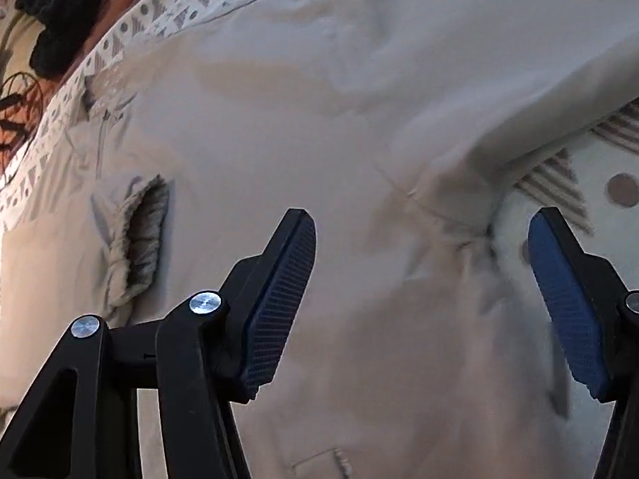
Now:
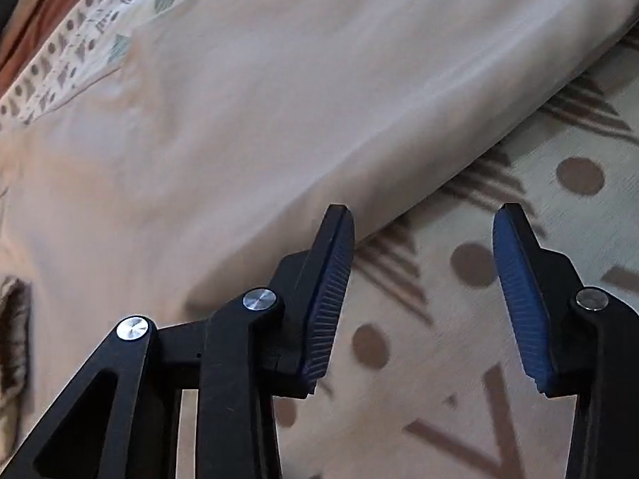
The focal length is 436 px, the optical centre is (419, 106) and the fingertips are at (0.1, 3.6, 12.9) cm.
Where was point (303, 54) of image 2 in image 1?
out of view
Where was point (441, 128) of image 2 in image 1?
out of view
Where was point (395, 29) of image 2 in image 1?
out of view
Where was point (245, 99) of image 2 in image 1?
[472, 11]
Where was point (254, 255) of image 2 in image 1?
[508, 134]
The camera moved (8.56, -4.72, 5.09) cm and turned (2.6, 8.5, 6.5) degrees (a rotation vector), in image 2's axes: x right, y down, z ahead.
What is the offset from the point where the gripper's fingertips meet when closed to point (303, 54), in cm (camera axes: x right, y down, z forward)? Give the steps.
In image 1: out of view, so can't triangulate
Estimated depth ≈ 23.4 cm
Right of the camera ≈ -6.4 cm
Down from the camera ≈ -2.9 cm
Offset = (right, down, depth) − fingertips = (-6.4, -2.9, 23.4) − (0.1, 3.6, 12.9) = (-6.5, -6.5, 10.5) cm
Between the fingers? no
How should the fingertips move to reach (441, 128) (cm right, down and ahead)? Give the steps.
In image 1: out of view, so can't triangulate
Estimated depth ≈ 15.1 cm
Right of the camera = (x − centre x) × depth ÷ focal length = (441 − 419) × 15.1 ÷ 436 = 0.8 cm
Down from the camera = (y − centre y) × depth ÷ focal length = (128 − 106) × 15.1 ÷ 436 = 0.8 cm
Offset = (right, down, depth) − fingertips = (0.8, 0.8, 15.1) − (0.1, 3.6, 12.9) = (0.7, -2.8, 2.2) cm
Between the fingers? no
